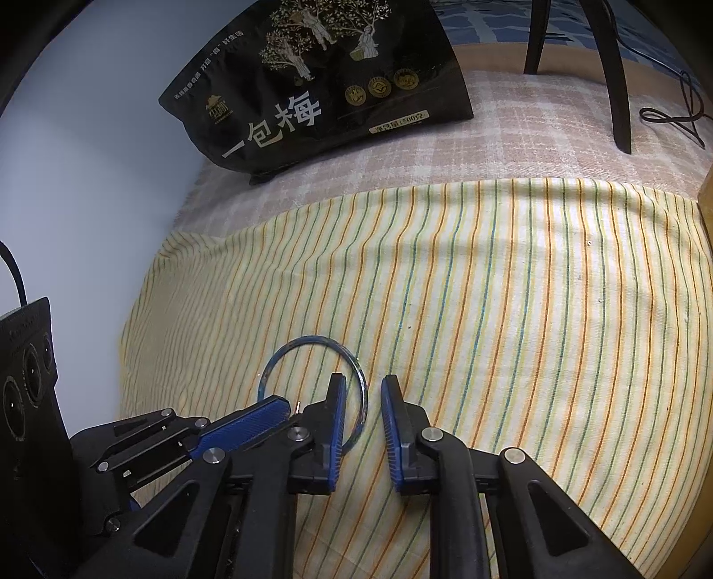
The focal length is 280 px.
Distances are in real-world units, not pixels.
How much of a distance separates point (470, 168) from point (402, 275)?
8.2 cm

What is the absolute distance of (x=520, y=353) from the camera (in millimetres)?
97

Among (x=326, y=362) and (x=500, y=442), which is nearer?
(x=500, y=442)

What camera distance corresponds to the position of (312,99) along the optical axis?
16.0cm

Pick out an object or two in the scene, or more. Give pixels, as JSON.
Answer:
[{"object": "ring", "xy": [363, 392]}]

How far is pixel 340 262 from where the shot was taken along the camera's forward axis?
0.506 feet

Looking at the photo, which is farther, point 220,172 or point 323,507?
point 220,172

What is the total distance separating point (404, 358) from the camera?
121 mm

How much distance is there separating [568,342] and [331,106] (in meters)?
0.21

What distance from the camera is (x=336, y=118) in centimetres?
17.2

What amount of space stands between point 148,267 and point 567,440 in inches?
19.56

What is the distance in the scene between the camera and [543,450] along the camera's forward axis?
0.08 meters

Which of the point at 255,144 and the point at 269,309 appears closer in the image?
the point at 269,309

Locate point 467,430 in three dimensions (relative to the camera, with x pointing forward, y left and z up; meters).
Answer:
(0.097, -0.044, -0.049)

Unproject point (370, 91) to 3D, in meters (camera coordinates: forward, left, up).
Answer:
(0.147, -0.008, 0.152)

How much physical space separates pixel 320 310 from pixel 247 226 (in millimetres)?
131

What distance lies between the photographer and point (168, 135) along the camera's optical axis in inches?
11.98

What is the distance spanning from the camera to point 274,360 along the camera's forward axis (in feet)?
0.51
